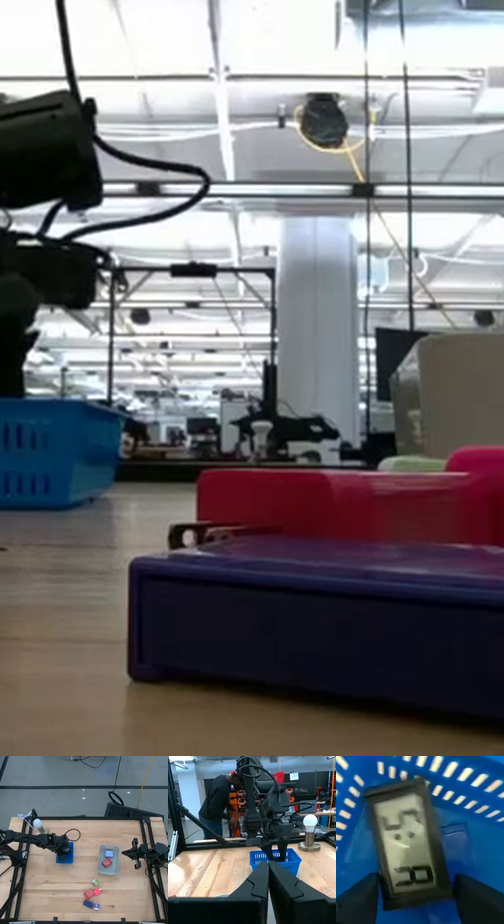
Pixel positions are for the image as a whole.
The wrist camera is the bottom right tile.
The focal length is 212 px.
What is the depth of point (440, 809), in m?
0.140
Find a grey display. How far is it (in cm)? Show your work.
Position in the image: (406, 847)
Opposite edges: (396, 782), (418, 904)
Size in pixels = √((418 - 396)² + (904 - 782)²) = 124 px
Real size ≈ 6.1 cm
Distance = focal length · real size / size in pixels = 212 · 6.1 / 124 = 10.4 cm
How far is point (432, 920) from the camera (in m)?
0.136
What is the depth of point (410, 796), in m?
0.105
